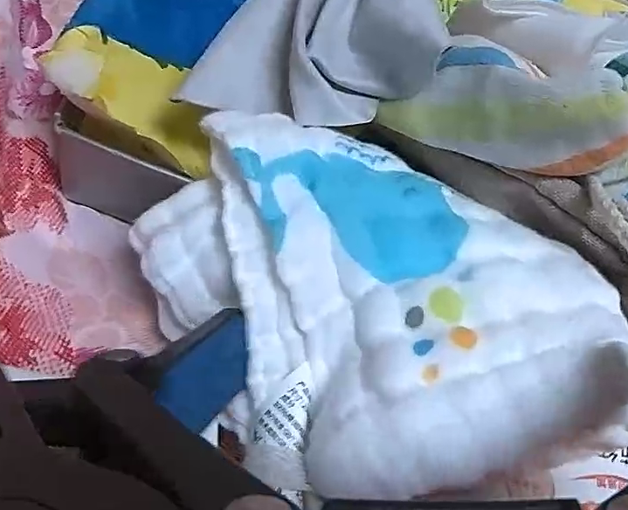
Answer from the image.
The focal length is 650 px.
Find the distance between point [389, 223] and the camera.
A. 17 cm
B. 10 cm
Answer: A
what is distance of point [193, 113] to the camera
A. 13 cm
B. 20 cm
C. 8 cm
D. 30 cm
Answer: B
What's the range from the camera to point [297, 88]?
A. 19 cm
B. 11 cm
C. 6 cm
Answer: A
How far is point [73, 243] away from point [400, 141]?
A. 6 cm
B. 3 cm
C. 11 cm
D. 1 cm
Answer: C
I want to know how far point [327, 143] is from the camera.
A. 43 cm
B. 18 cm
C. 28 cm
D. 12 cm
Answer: B
